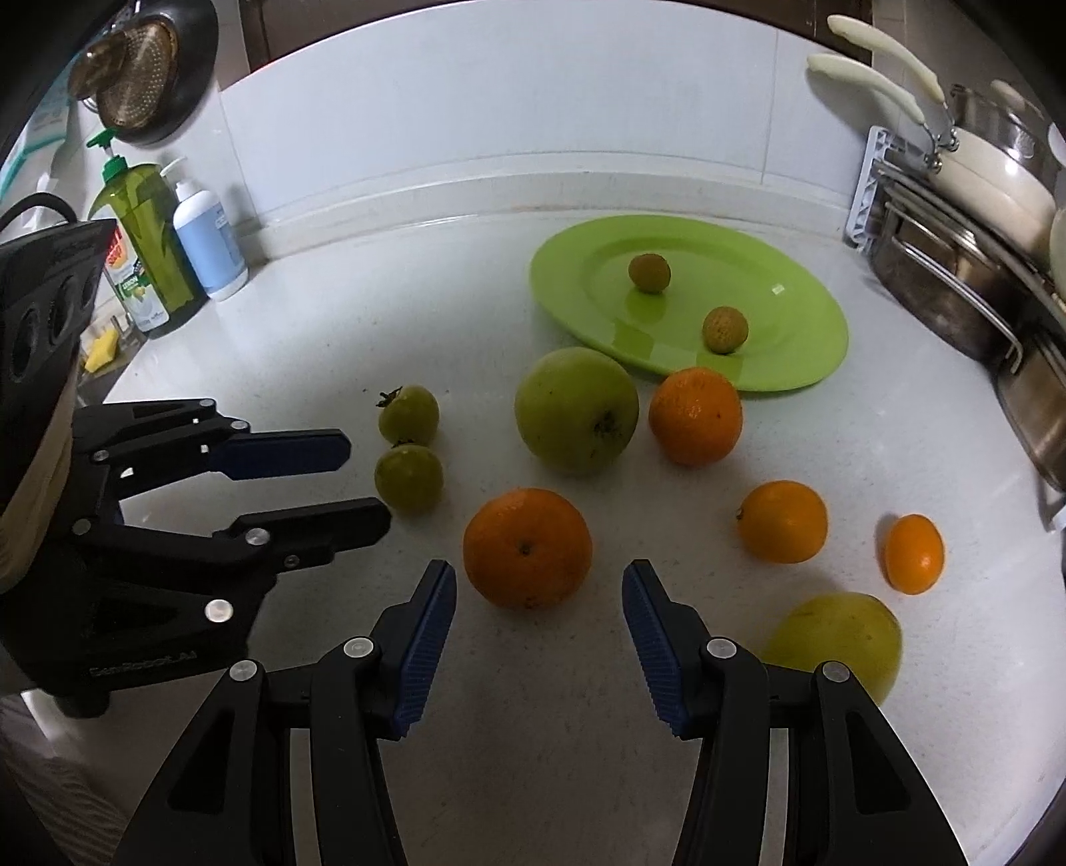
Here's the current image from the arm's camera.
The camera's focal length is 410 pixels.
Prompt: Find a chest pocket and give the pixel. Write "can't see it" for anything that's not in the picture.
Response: can't see it

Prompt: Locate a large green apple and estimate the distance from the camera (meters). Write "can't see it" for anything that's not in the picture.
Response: x=577, y=410, 0.145 metres

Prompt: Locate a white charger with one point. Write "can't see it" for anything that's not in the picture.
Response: can't see it

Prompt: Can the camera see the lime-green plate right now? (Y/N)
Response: Y.

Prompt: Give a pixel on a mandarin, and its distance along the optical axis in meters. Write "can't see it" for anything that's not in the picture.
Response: x=697, y=415, 0.152 metres

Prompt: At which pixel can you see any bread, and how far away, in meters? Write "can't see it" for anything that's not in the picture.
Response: can't see it

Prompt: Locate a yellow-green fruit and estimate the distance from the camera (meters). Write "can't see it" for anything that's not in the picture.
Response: x=840, y=640, 0.085 metres

